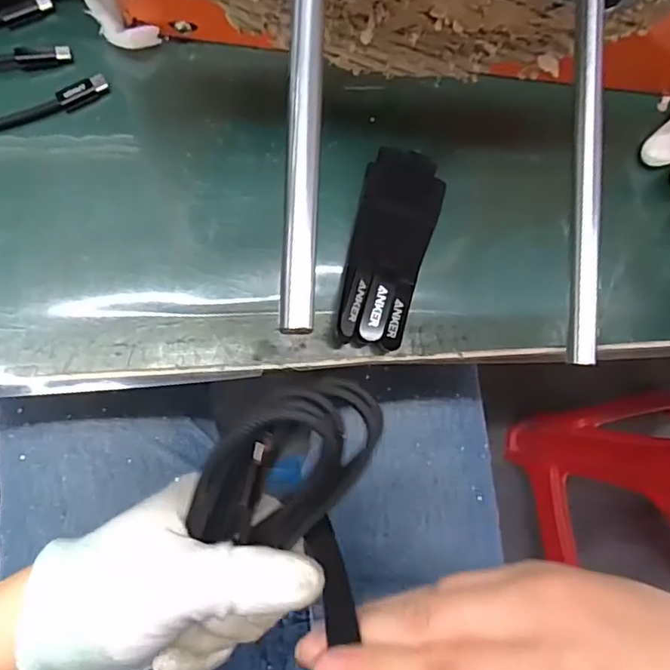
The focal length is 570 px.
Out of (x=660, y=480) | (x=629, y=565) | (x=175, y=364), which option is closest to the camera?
(x=175, y=364)

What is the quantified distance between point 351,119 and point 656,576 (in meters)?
1.234

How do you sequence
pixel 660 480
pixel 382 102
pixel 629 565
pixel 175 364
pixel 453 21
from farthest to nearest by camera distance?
pixel 629 565
pixel 660 480
pixel 382 102
pixel 175 364
pixel 453 21

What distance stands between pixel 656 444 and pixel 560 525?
0.666ft

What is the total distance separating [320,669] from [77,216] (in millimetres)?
236

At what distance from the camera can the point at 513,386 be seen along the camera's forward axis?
107.0 cm

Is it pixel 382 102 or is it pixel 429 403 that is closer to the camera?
pixel 382 102

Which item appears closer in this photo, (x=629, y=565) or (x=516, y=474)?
(x=516, y=474)

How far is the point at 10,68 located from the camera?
0.288 m

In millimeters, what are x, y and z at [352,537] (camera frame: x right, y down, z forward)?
(15, 169, 471)

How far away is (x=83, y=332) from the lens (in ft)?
0.903

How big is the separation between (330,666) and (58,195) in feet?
0.822

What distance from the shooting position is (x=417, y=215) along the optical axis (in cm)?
30.2

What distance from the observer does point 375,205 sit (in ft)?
0.976

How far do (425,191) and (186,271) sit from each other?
0.131 meters

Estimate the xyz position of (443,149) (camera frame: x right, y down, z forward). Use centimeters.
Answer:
(5.9, -10.2, 32.0)

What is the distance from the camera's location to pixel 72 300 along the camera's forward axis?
0.278 metres

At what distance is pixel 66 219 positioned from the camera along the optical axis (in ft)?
0.935

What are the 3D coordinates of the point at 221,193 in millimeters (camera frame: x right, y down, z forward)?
(-60, -74, 298)

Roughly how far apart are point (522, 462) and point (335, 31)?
3.176 ft

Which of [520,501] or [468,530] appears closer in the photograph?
[468,530]

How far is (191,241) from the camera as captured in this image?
29.2 cm

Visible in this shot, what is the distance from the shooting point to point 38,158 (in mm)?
288
